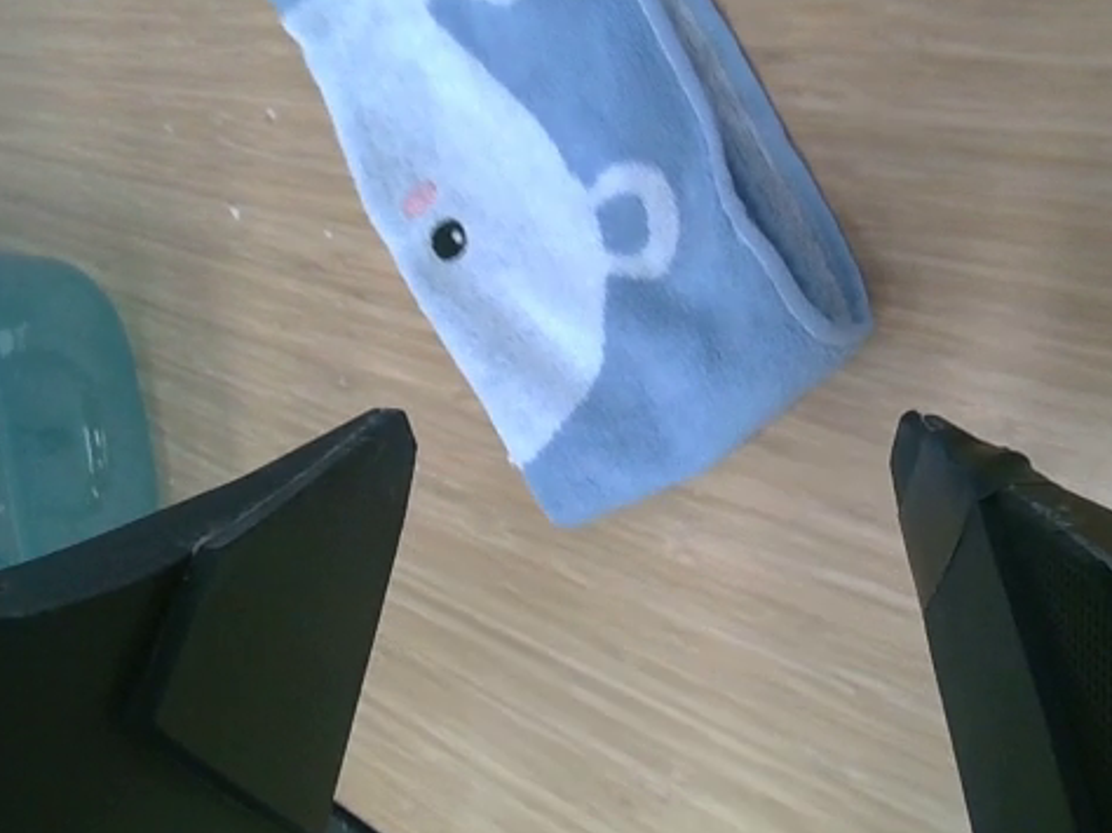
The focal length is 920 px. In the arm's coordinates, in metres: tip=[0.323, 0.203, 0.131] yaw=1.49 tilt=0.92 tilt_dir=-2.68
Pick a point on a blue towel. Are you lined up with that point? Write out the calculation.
Blue towel: at (601, 214)
Spot straight below the gripper: (903, 352)
Error right in the image ≈ -0.090 m
Error up in the image ≈ 0.037 m
Image right, in the arm's axes = (cos(yaw), sin(yaw)) = (cos(1.49), sin(1.49)) = (0.081, 0.997)
Image up, in the arm's axes = (-sin(yaw), cos(yaw)) = (-0.997, 0.081)
Move = error right × image right + error up × image up = -0.090 × (0.081, 0.997) + 0.037 × (-0.997, 0.081) = (-0.044, -0.087) m
Goal = tip + move = (0.323, 0.203) + (-0.044, -0.087) = (0.279, 0.116) m
Distance to move = √((-0.044)² + (-0.087)²) = 0.097 m
Lined up (within 0.02 m)? 0.097 ≥ 0.02, so no
